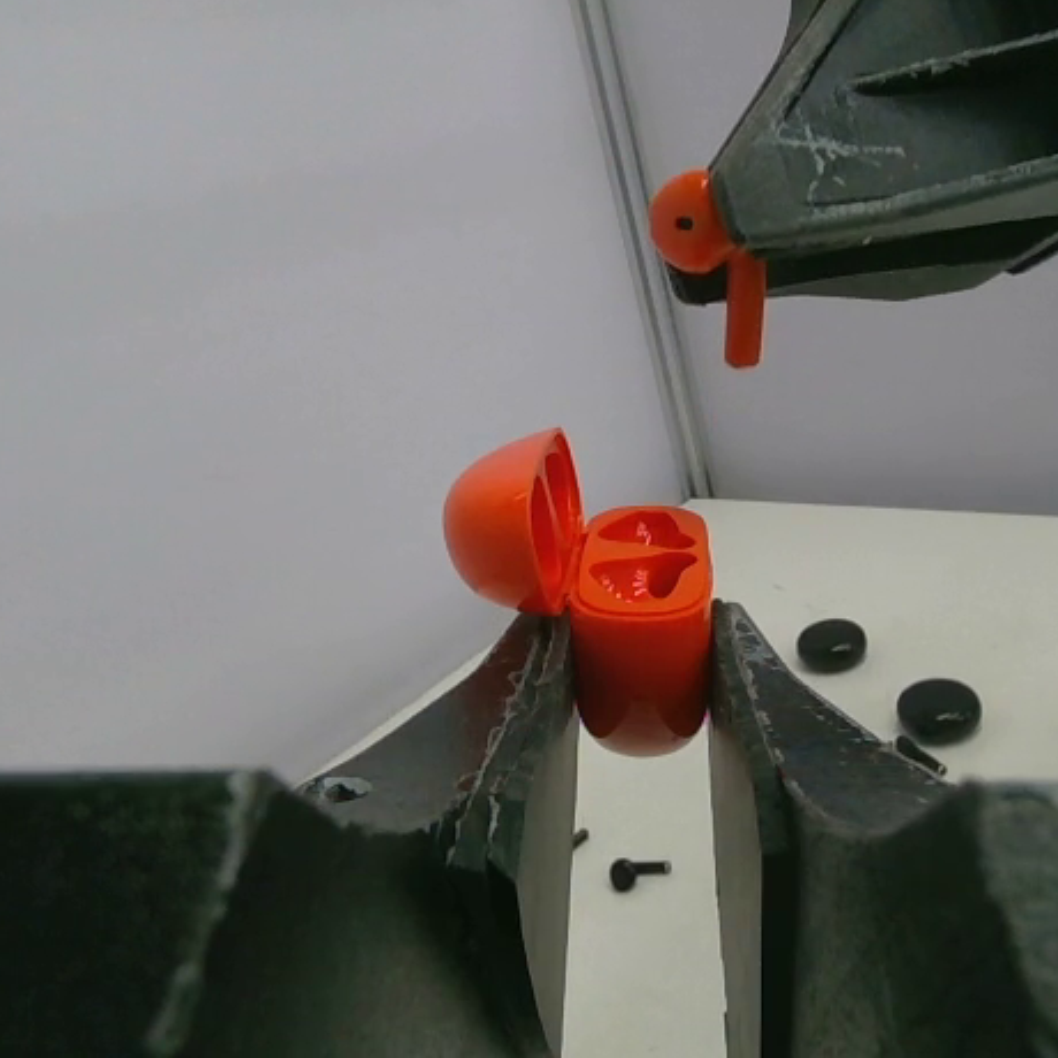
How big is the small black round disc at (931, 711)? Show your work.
Physical span ≈ 4.7 cm
Endpoints: (898, 711), (980, 711)
Span in pixels = 980 − 898 = 82 px
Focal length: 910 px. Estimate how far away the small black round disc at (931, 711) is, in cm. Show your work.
Distance from the camera = focal length × physical span ÷ span in pixels = 910 × 4.7 ÷ 82 = 52.2 cm
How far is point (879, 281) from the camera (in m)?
0.170
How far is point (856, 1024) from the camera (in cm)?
4.5
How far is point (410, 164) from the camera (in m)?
0.732
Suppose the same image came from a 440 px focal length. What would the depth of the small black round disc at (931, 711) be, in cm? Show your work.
Distance from the camera = focal length × physical span ÷ span in pixels = 440 × 4.7 ÷ 82 = 25.2 cm
